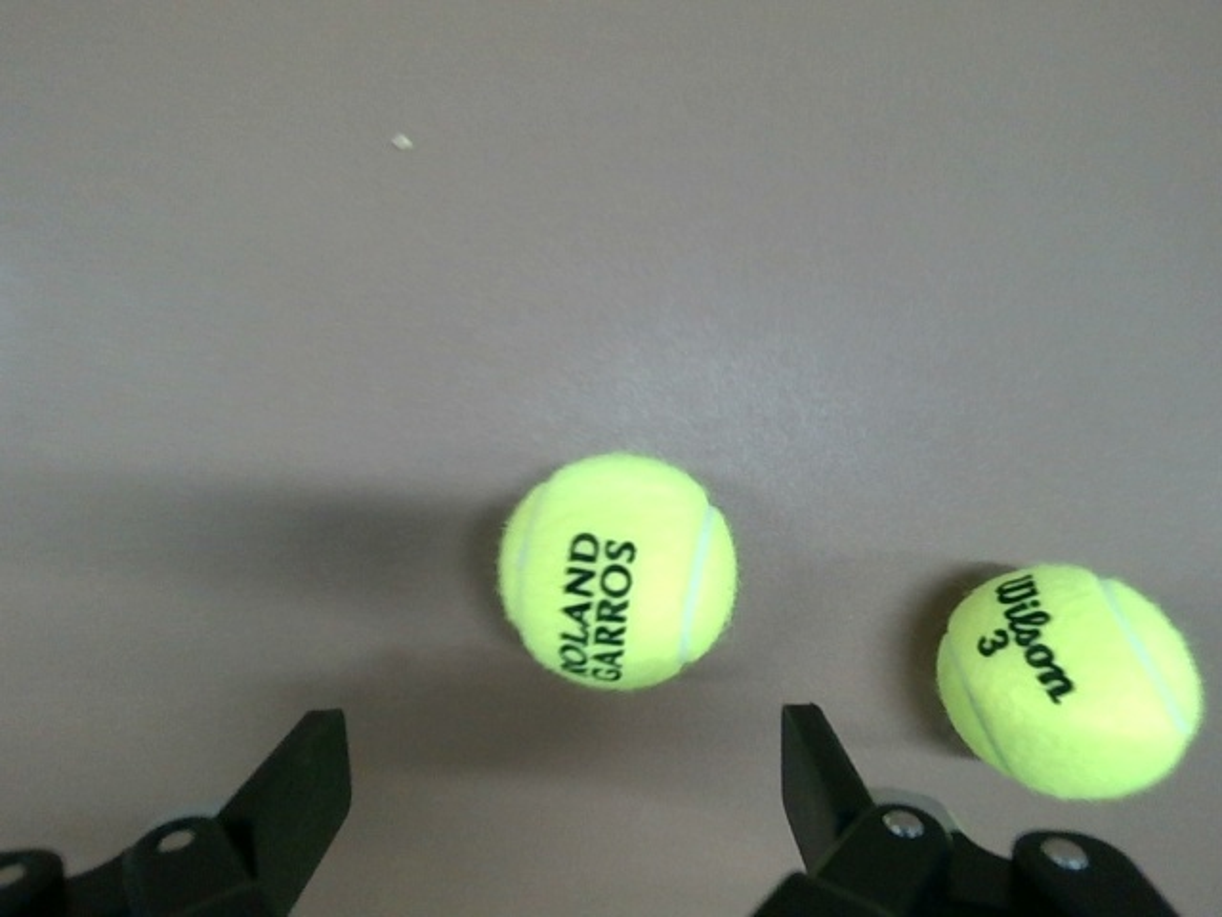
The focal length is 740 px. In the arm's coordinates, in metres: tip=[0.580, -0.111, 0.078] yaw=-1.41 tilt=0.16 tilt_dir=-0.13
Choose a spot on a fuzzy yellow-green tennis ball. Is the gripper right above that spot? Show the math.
Fuzzy yellow-green tennis ball: pixel (1066, 677)
Where the gripper would land: (568, 682)
Error right in the image ~ 0.135 m
Error up in the image ~ 0.000 m
Image right, in the arm's axes = (cos(yaw), sin(yaw)) = (cos(-1.41), sin(-1.41)) = (0.160, -0.987)
Image up, in the arm's axes = (-sin(yaw), cos(yaw)) = (0.987, 0.160)
Move = error right * image right + error up * image up = 0.135 * (0.160, -0.987) + 0.000 * (0.987, 0.160) = (0.022, -0.133) m
Target = tip + move = (0.580, -0.111) + (0.022, -0.133) = (0.602, -0.244) m
Distance to move = sqrt(0.022**2 + (-0.133)**2) = 0.135 m
Lined up (within 0.02 m)? 0.135 >= 0.02, so no
